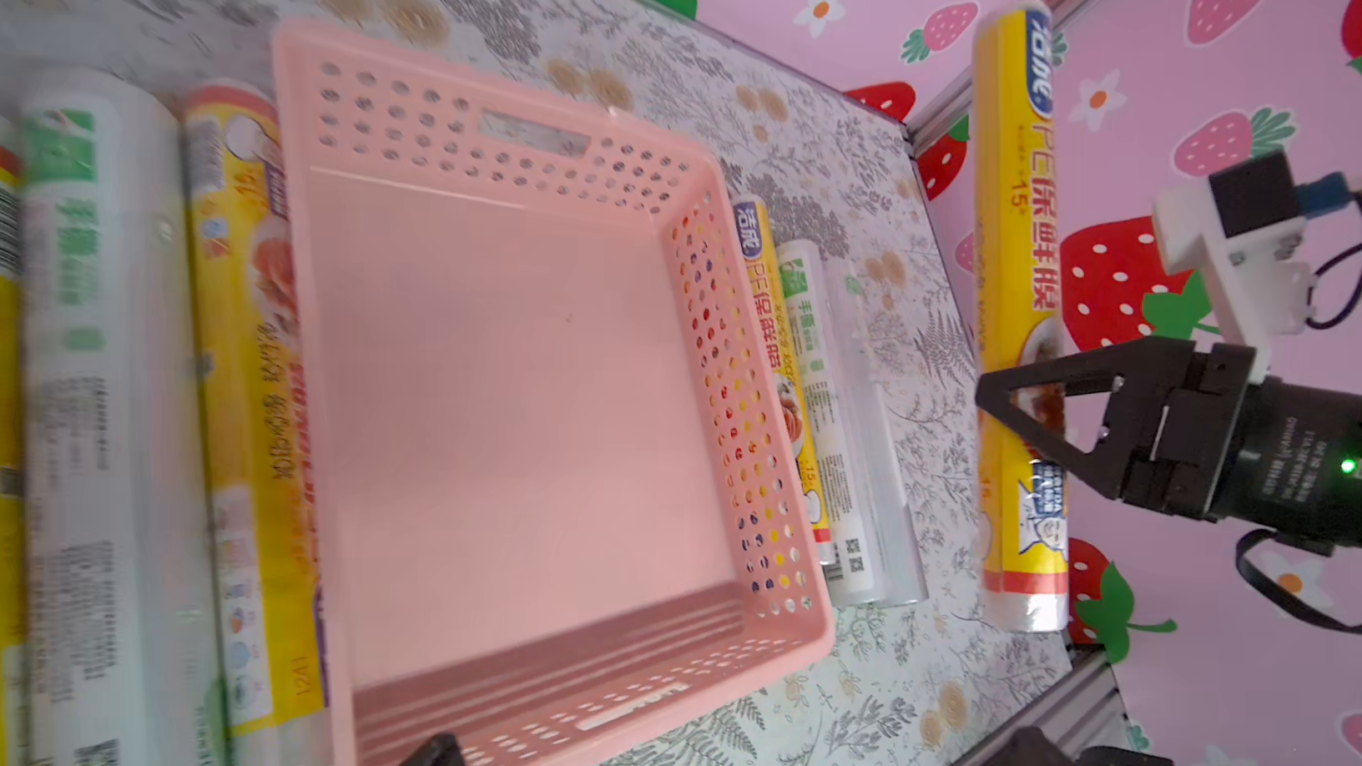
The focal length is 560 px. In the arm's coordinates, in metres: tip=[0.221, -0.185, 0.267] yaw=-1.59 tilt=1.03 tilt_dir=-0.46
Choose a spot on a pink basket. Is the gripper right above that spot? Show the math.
Pink basket: at (572, 571)
Spot straight below the gripper: (455, 716)
Gap right in the image ~ 0.053 m
Gap up in the image ~ 0.075 m
Image right, in the arm's axes = (cos(yaw), sin(yaw)) = (cos(-1.59), sin(-1.59)) = (-0.019, -1.000)
Image up, in the arm's axes = (-sin(yaw), cos(yaw)) = (1.000, -0.019)
Move = gap right * image right + gap up * image up = 0.053 * (-0.019, -1.000) + 0.075 * (1.000, -0.019) = (0.074, -0.054) m
Target = tip + move = (0.221, -0.185) + (0.074, -0.054) = (0.295, -0.239) m
Distance to move = sqrt(0.074**2 + (-0.054)**2) = 0.092 m
Lined up (within 0.02 m)? 0.092 >= 0.02, so no
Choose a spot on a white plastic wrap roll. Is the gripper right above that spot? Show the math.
White plastic wrap roll: at (127, 703)
Spot straight below the gripper: (455, 716)
Gap right in the image ~ -0.116 m
Gap up in the image ~ 0.006 m
Image right, in the arm's axes = (cos(yaw), sin(yaw)) = (cos(-1.59), sin(-1.59)) = (-0.019, -1.000)
Image up, in the arm's axes = (-sin(yaw), cos(yaw)) = (1.000, -0.019)
Move = gap right * image right + gap up * image up = -0.116 * (-0.019, -1.000) + 0.006 * (1.000, -0.019) = (0.008, 0.116) m
Target = tip + move = (0.221, -0.185) + (0.008, 0.116) = (0.229, -0.069) m
Distance to move = sqrt(0.008**2 + 0.116**2) = 0.116 m
Lined up (within 0.02 m)? 0.116 >= 0.02, so no
